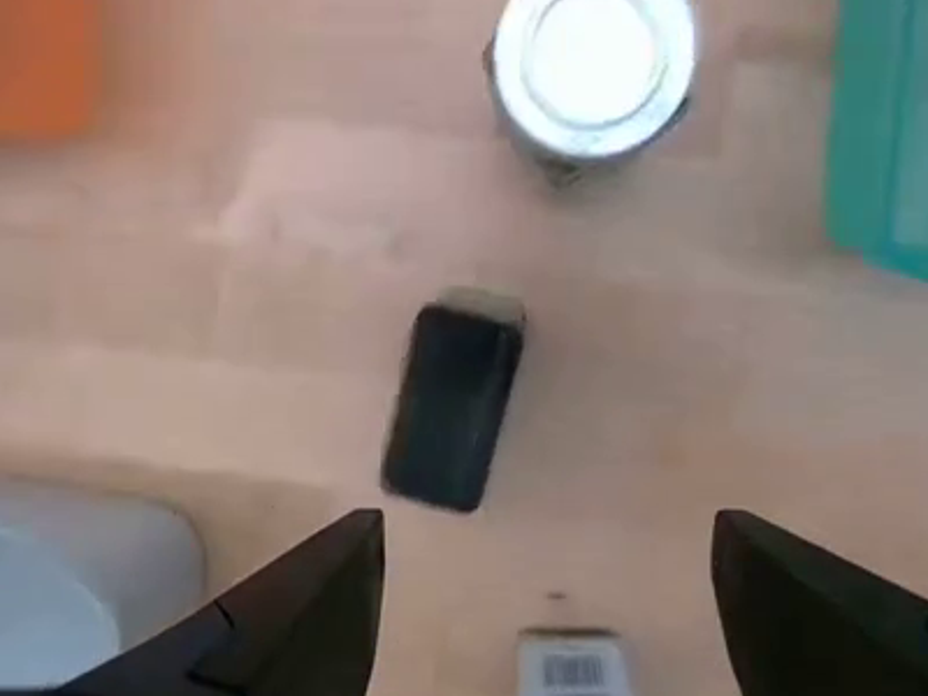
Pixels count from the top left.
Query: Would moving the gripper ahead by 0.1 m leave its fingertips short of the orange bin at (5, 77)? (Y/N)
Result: Y
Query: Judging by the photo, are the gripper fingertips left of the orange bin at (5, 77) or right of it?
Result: right
